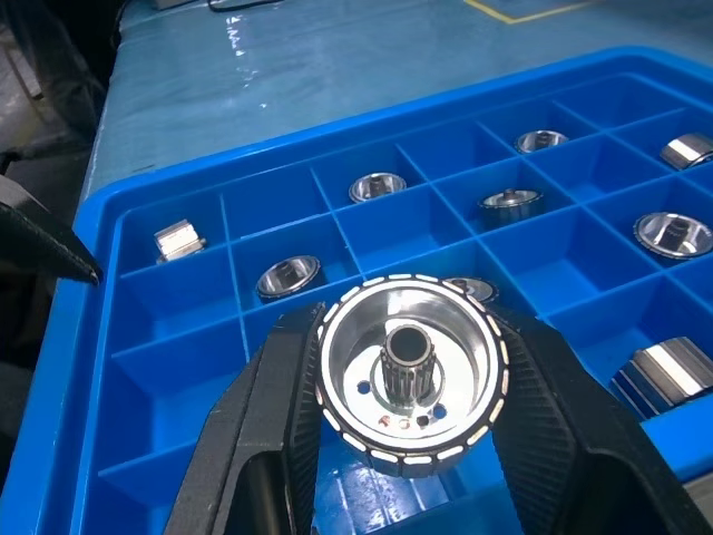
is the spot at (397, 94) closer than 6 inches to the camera no
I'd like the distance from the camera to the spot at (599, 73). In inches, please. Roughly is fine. roughly 10 inches
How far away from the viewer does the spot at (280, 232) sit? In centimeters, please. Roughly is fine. roughly 20 centimeters
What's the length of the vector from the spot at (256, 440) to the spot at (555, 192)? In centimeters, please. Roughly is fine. roughly 19 centimeters
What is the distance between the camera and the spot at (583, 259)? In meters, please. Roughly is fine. roughly 0.20 meters
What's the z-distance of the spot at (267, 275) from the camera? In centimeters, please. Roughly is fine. roughly 20 centimeters
